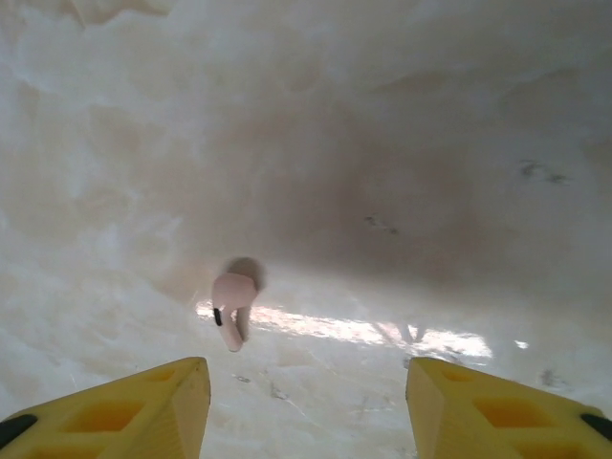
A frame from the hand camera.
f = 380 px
Camera-to-pixel (185, 381) range?
A) 0.042 metres
B) 0.078 metres
B
Find the distance between pixel (343, 196) and the camera.
A) 0.066 metres
B) 0.131 metres
B
Is pixel (599, 325) at less than 0.29 metres from the camera?
A) No
B) Yes
B
Is it the case that pixel (540, 39) lies farther from the camera than pixel (50, 143)?
A) No
B) Yes
A
